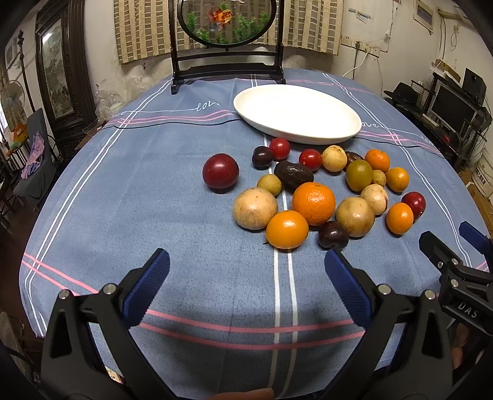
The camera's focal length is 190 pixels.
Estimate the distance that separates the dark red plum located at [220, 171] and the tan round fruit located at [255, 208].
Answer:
6.0 centimetres
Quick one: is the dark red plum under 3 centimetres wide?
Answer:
no
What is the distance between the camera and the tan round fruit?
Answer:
17.5 centimetres
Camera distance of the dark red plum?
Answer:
20.4 centimetres
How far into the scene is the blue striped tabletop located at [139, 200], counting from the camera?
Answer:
21.2 centimetres
